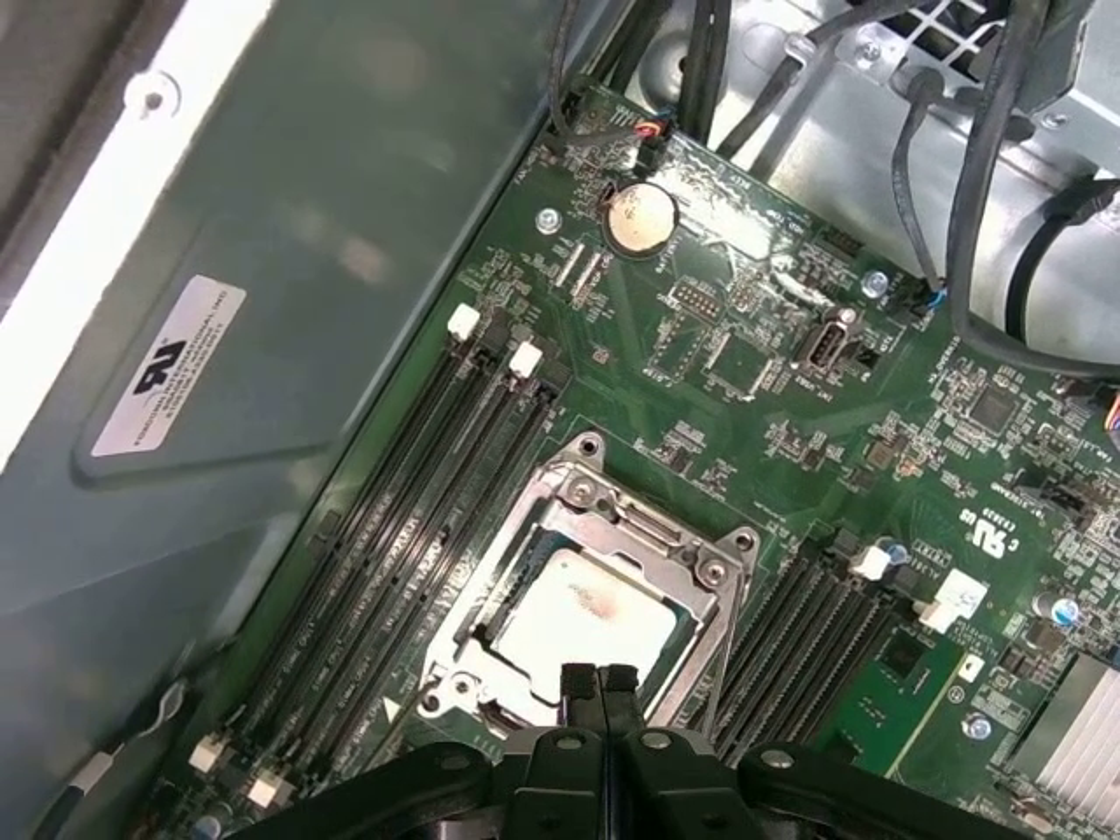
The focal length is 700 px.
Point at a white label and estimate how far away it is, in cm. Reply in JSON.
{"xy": [149, 406], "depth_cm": 10.4}
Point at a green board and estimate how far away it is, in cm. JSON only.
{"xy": [903, 445], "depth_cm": 21.1}
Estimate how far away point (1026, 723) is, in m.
0.214
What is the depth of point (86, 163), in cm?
6.3
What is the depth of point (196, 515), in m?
0.144
